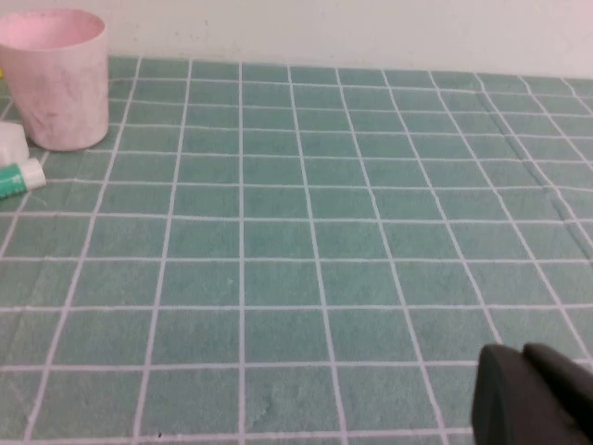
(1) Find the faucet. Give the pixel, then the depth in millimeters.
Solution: No faucet in view.
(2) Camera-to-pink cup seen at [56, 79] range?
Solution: 397 mm.
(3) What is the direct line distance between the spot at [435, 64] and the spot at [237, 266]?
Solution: 352 mm.
